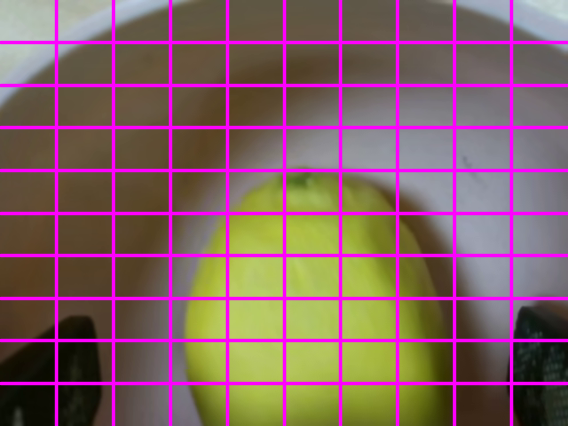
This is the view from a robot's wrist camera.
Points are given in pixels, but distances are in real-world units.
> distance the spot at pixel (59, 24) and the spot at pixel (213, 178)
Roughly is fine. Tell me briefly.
Just about 70 mm.
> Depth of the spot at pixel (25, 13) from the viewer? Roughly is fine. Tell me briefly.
Close to 139 mm.
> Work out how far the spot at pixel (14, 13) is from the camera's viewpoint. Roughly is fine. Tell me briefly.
The depth is 139 mm.
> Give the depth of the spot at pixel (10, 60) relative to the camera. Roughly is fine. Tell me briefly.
143 mm from the camera.
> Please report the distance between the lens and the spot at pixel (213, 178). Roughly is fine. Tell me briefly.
Estimated at 128 mm.
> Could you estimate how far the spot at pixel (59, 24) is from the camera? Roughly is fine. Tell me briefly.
It's roughly 139 mm from the lens.
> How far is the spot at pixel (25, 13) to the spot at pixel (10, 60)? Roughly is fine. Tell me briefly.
About 16 mm apart.
